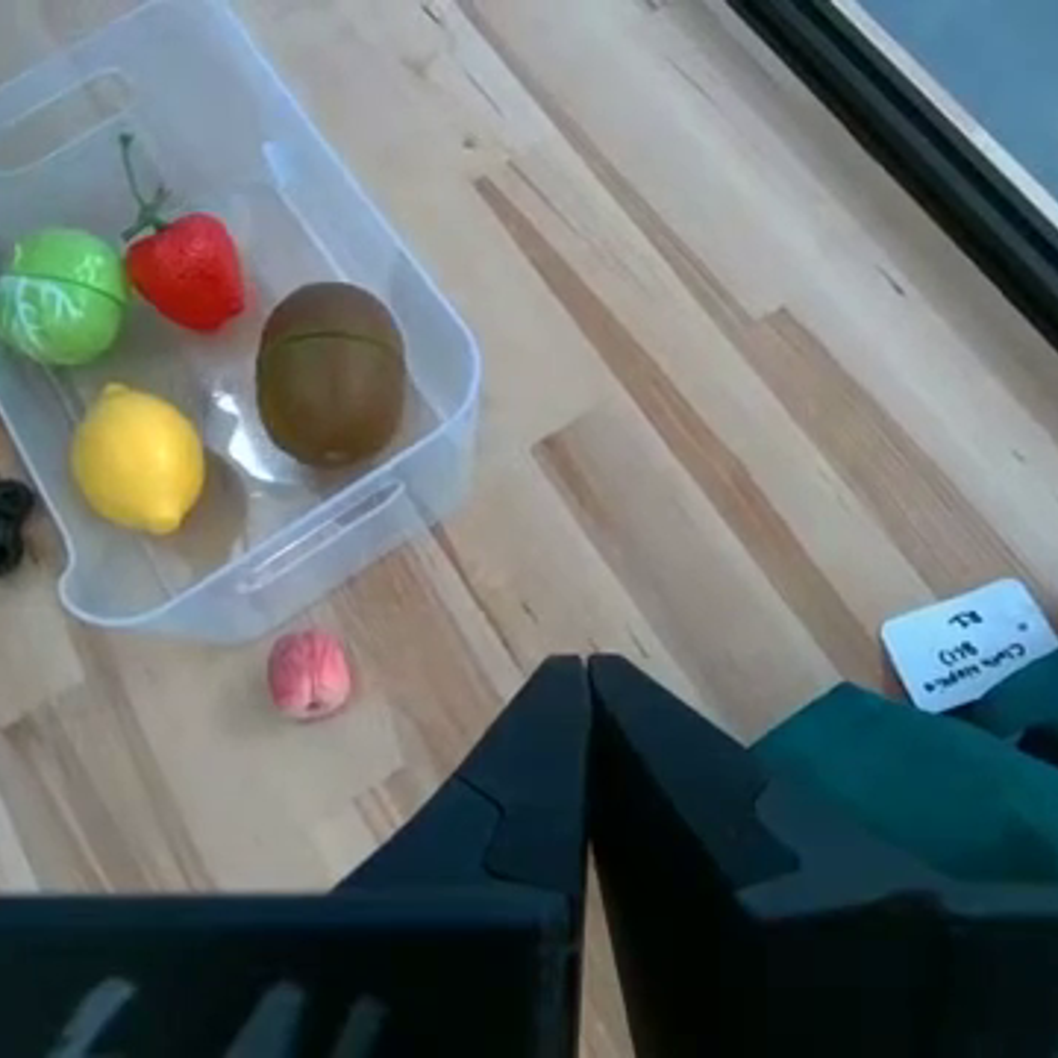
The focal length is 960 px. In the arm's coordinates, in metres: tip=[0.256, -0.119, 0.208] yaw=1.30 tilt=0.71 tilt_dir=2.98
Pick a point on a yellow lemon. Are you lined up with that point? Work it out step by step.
Yellow lemon: pixel (139, 462)
Spot straight below the gripper: (588, 818)
Offset right in the picture ≈ -0.153 m
Offset up in the picture ≈ 0.116 m
Picture right, in the arm's axes = (cos(yaw), sin(yaw)) = (cos(1.30), sin(1.30)) = (0.267, 0.964)
Picture up, in the arm's axes = (-sin(yaw), cos(yaw)) = (-0.964, 0.267)
Move = offset right * picture right + offset up * picture up = -0.153 * (0.267, 0.964) + 0.116 * (-0.964, 0.267) = (-0.153, -0.117) m
Target = tip + move = (0.256, -0.119) + (-0.153, -0.117) = (0.103, -0.236) m
Distance to move = sqrt((-0.153)^2 + (-0.117)^2) = 0.193 m
Lined up (within 0.02 m)? 0.193 >= 0.02, so no
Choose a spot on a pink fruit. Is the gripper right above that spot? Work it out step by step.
Pink fruit: pixel (310, 677)
Spot straight below the gripper: (588, 818)
Offset right in the picture ≈ -0.094 m
Offset up in the picture ≈ 0.046 m
Picture right, in the arm's axes = (cos(yaw), sin(yaw)) = (cos(1.30), sin(1.30)) = (0.267, 0.964)
Picture up, in the arm's axes = (-sin(yaw), cos(yaw)) = (-0.964, 0.267)
Move = offset right * picture right + offset up * picture up = -0.094 * (0.267, 0.964) + 0.046 * (-0.964, 0.267) = (-0.069, -0.078) m
Target = tip + move = (0.256, -0.119) + (-0.069, -0.078) = (0.187, -0.197) m
Distance to move = sqrt((-0.069)^2 + (-0.078)^2) = 0.104 m
Lined up (within 0.02 m)? 0.104 >= 0.02, so no
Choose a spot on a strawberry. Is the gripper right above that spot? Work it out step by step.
Strawberry: pixel (189, 271)
Spot straight below the gripper: (588, 818)
Offset right in the picture ≈ -0.145 m
Offset up in the picture ≈ 0.196 m
Picture right, in the arm's axes = (cos(yaw), sin(yaw)) = (cos(1.30), sin(1.30)) = (0.267, 0.964)
Picture up, in the arm's axes = (-sin(yaw), cos(yaw)) = (-0.964, 0.267)
Move = offset right * picture right + offset up * picture up = -0.145 * (0.267, 0.964) + 0.196 * (-0.964, 0.267) = (-0.228, -0.087) m
Target = tip + move = (0.256, -0.119) + (-0.228, -0.087) = (0.028, -0.206) m
Distance to move = sqrt((-0.228)^2 + (-0.087)^2) = 0.244 m
Lined up (within 0.02 m)? 0.244 >= 0.02, so no
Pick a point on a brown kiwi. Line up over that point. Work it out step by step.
Brown kiwi: pixel (330, 368)
Spot straight below the gripper: (588, 818)
Offset right in the picture ≈ -0.084 m
Offset up in the picture ≈ 0.147 m
Picture right, in the arm's axes = (cos(yaw), sin(yaw)) = (cos(1.30), sin(1.30)) = (0.267, 0.964)
Picture up, in the arm's axes = (-sin(yaw), cos(yaw)) = (-0.964, 0.267)
Move = offset right * picture right + offset up * picture up = -0.084 * (0.267, 0.964) + 0.147 * (-0.964, 0.267) = (-0.164, -0.042) m
Target = tip + move = (0.256, -0.119) + (-0.164, -0.042) = (0.092, -0.161) m
Distance to move = sqrt((-0.164)^2 + (-0.042)^2) = 0.169 m
Lined up before the move (within 0.02 m)? 0.169 >= 0.02, so no
